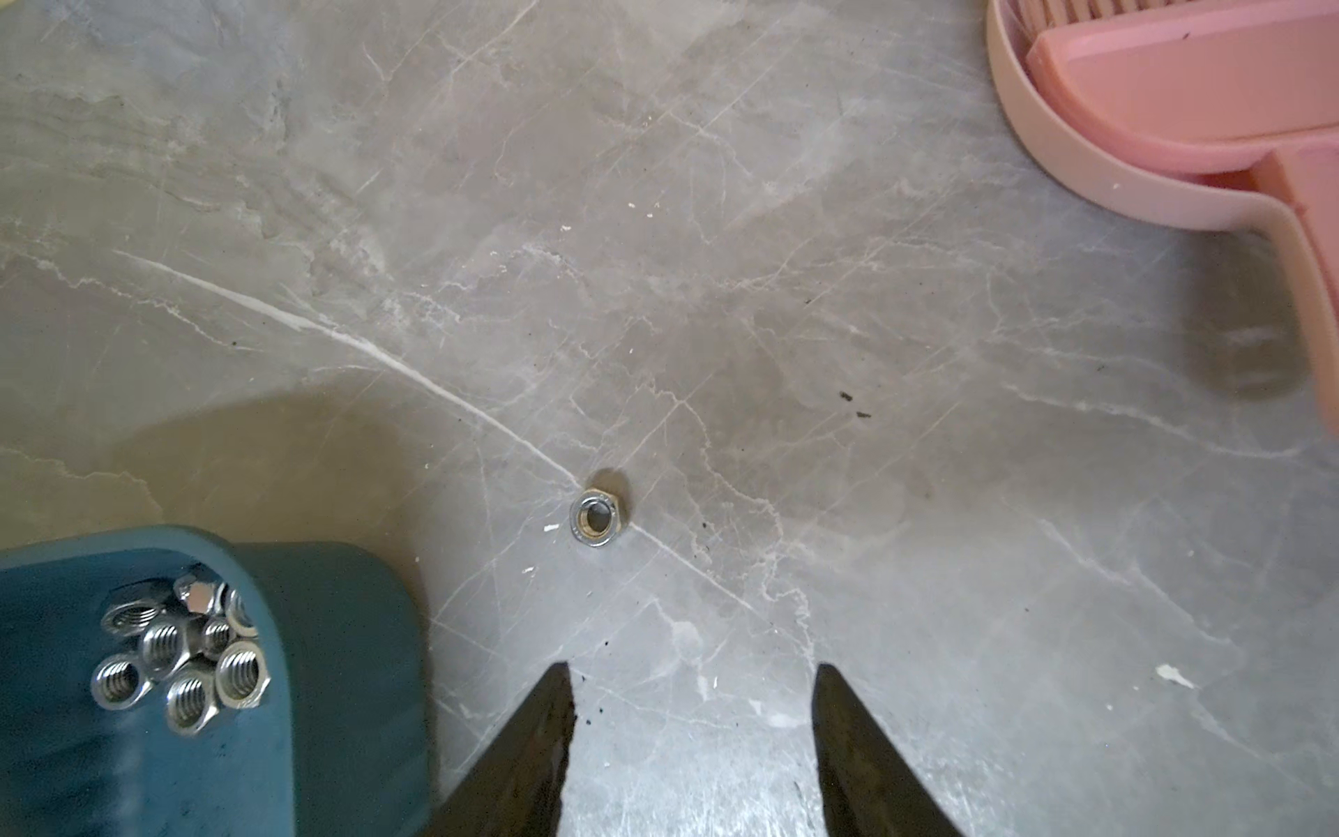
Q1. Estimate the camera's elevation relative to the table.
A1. roughly 17.9 cm

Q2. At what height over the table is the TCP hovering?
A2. roughly 7.9 cm

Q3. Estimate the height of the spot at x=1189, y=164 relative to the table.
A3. roughly 2.3 cm

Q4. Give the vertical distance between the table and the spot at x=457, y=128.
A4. roughly 0.0 cm

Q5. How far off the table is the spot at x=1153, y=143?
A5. roughly 2.6 cm

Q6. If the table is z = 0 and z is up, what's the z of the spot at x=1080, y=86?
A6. roughly 2.0 cm

